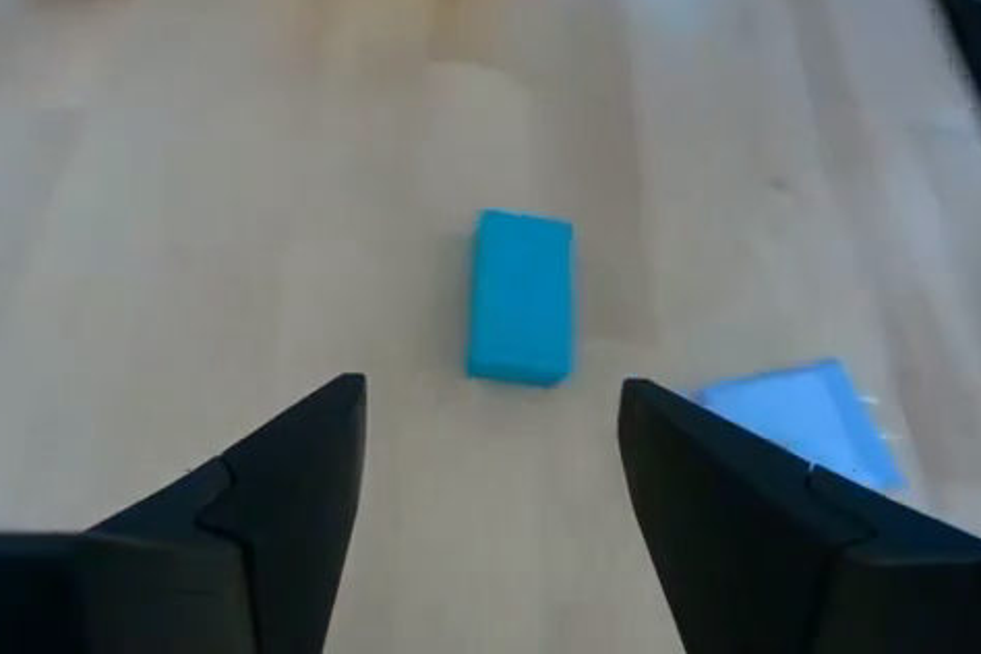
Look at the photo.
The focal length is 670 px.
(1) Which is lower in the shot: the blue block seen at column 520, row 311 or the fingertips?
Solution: The fingertips
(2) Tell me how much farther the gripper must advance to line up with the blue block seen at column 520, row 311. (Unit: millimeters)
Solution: Around 121 millimeters
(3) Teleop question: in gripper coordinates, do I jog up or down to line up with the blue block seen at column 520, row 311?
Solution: Down
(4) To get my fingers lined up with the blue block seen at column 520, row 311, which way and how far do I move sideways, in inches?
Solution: Right: 0.8 inches
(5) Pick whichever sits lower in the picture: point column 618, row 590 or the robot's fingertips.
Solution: Point column 618, row 590
